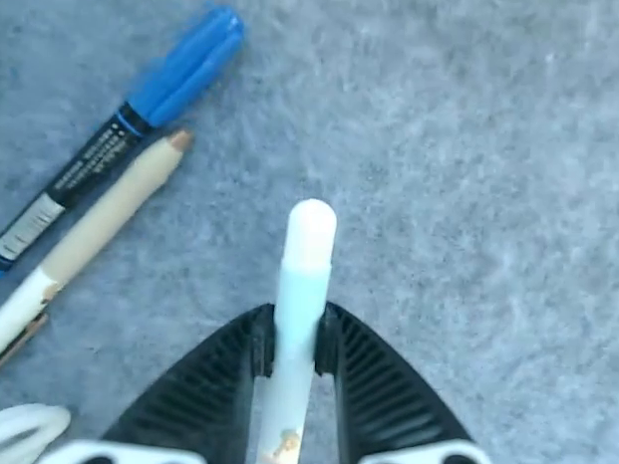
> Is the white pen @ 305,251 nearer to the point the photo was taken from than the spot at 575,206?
Yes
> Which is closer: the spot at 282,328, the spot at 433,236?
The spot at 282,328
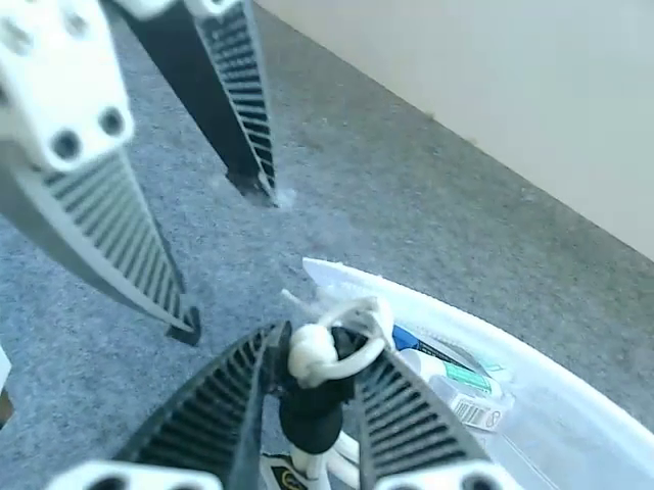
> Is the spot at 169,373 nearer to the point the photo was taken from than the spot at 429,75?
Yes
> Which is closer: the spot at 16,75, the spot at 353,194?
The spot at 16,75
